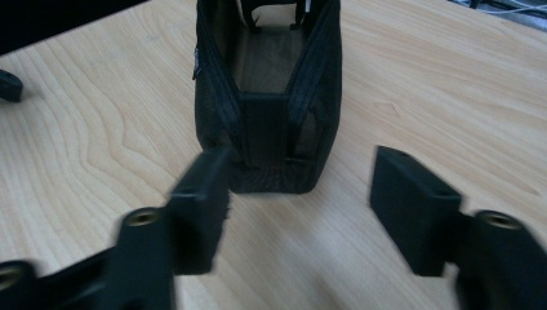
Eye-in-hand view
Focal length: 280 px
Q: Tell me if point <228, 238> is nearer to the camera than 10 centimetres.
A: No
Q: What is the direct line distance between point <348, 72> and point <228, 238>?
A: 17.1 centimetres
Q: How far from the camera would you say point <185, 36> is?
A: 28.9 centimetres
